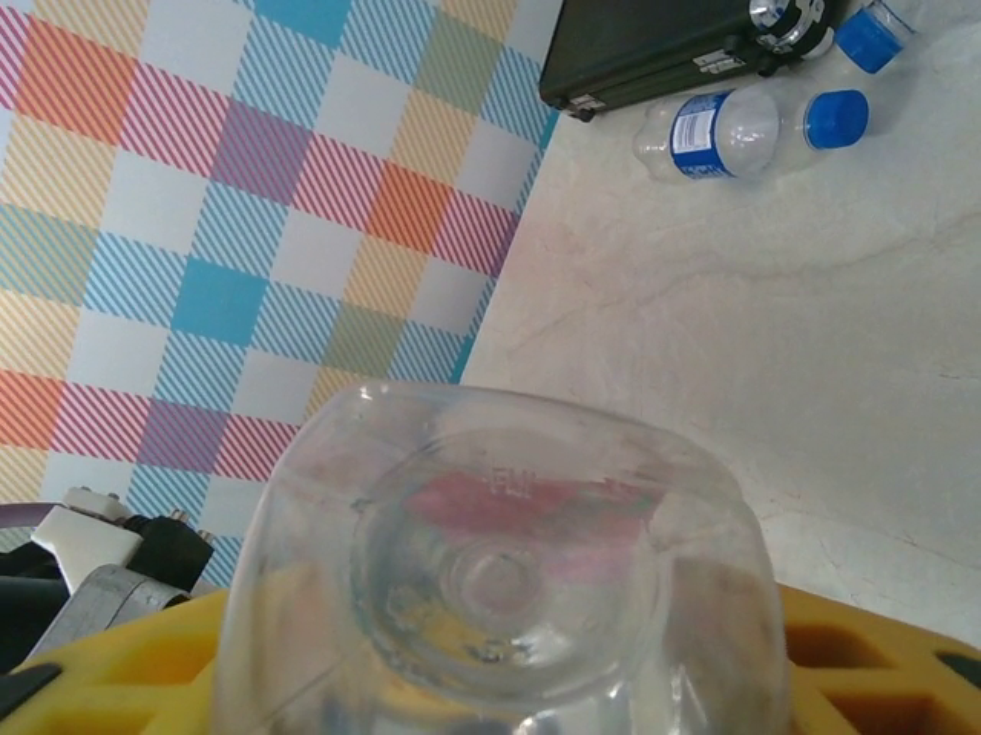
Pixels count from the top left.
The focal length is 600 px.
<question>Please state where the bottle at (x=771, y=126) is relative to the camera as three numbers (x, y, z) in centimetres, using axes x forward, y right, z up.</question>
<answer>(35.2, 17.0, 14.4)</answer>
